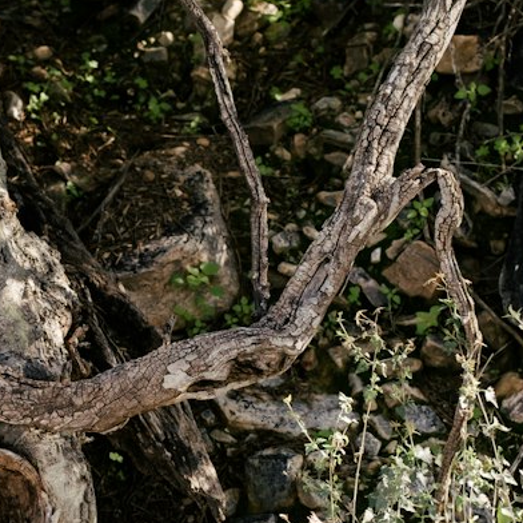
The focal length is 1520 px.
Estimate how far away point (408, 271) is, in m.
3.51
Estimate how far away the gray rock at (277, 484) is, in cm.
325.2
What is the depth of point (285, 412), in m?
3.33
